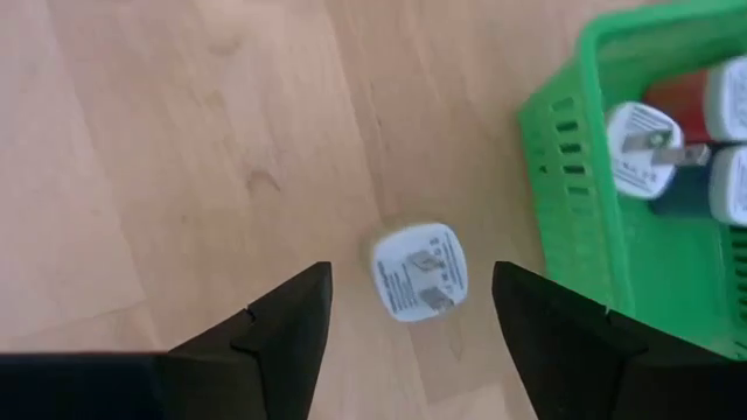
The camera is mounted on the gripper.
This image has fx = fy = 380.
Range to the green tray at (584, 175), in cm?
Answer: About 11.5 cm.
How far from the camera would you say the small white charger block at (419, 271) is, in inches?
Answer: About 4.8 in.
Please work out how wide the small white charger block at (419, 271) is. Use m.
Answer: About 0.029 m.
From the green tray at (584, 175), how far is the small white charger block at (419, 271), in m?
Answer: About 0.058 m.
